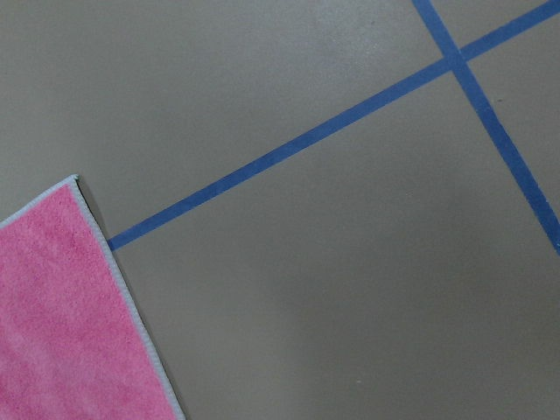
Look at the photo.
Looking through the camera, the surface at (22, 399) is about 32.8 centimeters away.
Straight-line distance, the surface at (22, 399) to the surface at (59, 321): 7.3 centimeters.
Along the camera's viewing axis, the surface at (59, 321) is 32.5 centimeters out.
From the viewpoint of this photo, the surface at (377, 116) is 28.1 centimeters away.
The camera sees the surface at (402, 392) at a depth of 26.4 centimeters.
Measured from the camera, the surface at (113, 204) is 32.5 centimeters away.
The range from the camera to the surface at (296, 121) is 29.4 centimeters.
